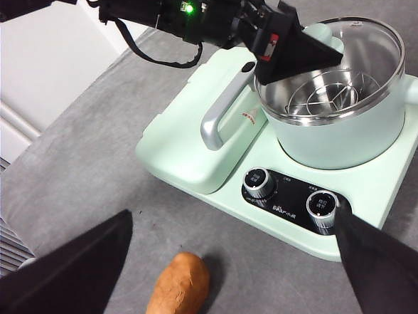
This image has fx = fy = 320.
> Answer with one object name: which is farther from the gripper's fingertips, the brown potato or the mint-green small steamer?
the brown potato
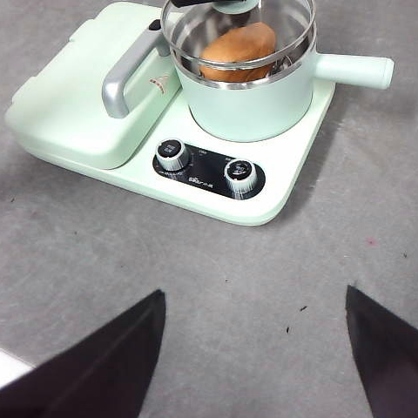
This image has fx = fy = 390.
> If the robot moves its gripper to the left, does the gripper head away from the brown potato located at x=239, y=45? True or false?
false
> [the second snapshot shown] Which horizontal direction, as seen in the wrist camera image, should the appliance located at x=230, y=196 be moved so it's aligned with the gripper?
right
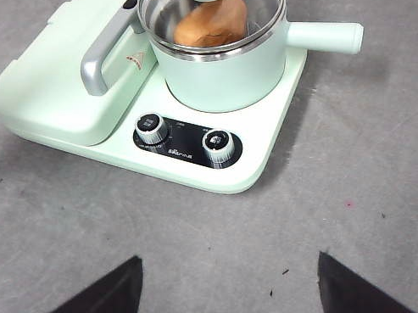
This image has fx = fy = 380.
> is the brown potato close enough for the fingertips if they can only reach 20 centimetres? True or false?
false
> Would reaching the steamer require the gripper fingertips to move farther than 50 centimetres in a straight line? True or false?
false
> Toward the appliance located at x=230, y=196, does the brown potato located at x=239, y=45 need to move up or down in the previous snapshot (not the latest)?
down
